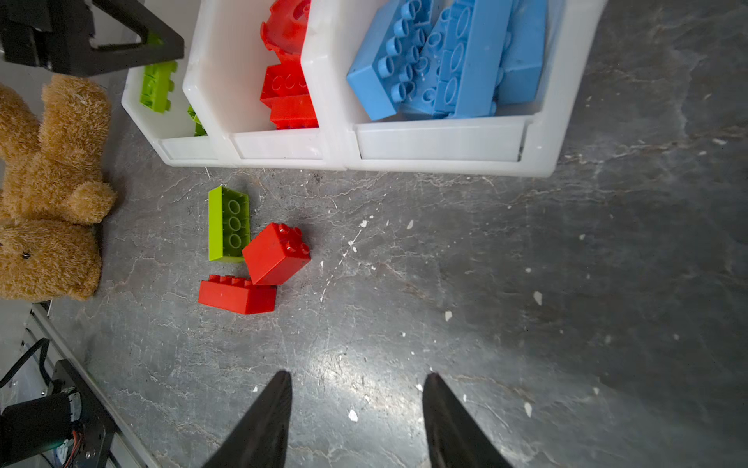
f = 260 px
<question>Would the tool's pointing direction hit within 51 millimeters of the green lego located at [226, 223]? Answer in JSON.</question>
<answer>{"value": false}</answer>
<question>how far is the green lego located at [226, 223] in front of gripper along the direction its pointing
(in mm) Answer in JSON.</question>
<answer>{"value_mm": 156}</answer>
